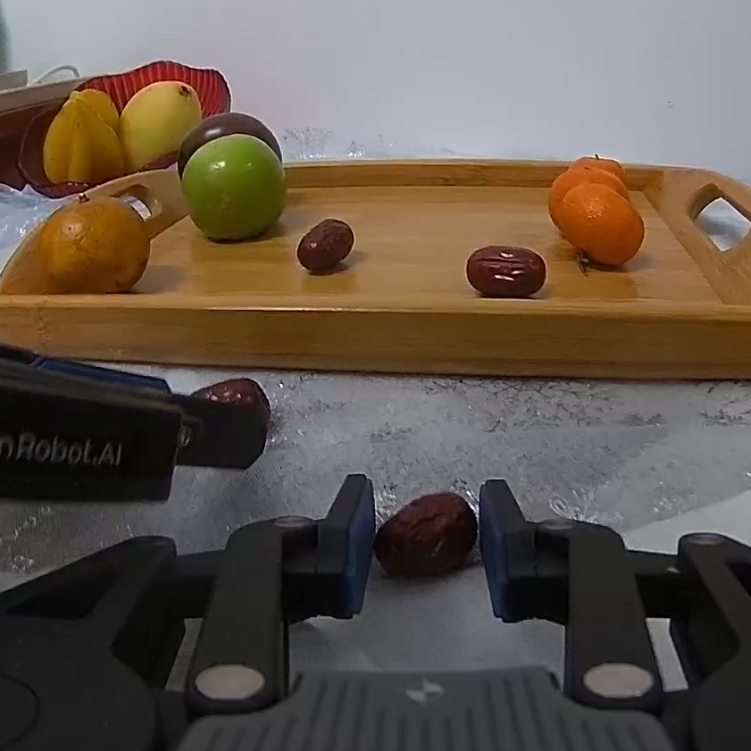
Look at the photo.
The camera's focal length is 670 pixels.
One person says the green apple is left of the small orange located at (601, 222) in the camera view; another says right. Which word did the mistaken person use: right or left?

right

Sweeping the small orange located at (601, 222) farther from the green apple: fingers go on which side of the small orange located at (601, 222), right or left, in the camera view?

left

